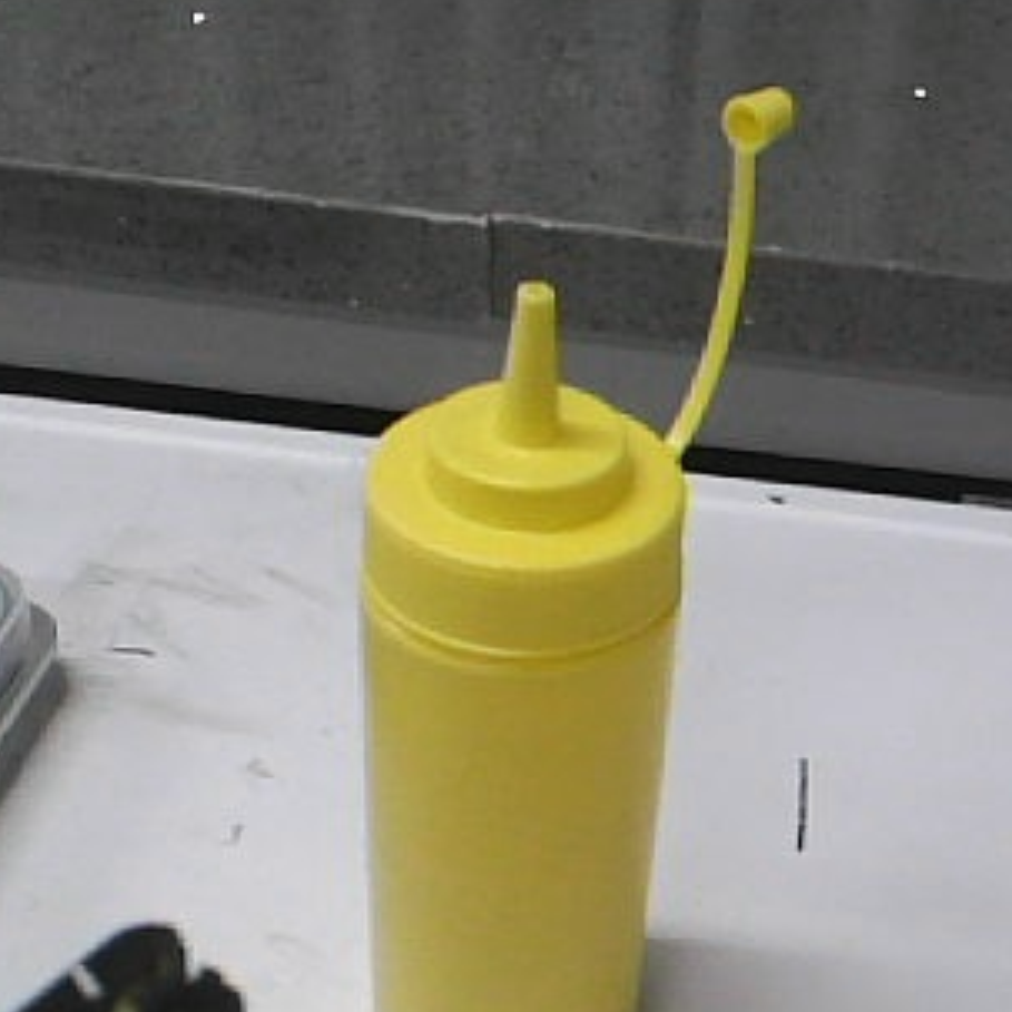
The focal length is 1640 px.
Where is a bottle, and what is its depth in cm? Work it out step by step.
Position in the image: (519, 786)
Opposite edges: (362, 564), (678, 618)
Apparent size = sqrt((678 - 362)**2 + (618 - 564)**2) = 321 px
Real size ~ 5.9 cm
Distance = focal length * real size / apparent size = 1640 * 5.9 / 321 = 30.1 cm
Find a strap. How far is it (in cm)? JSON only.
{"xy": [759, 125], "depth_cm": 31.1}
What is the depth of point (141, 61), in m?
0.625
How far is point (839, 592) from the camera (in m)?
0.556
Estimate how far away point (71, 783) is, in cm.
45.6
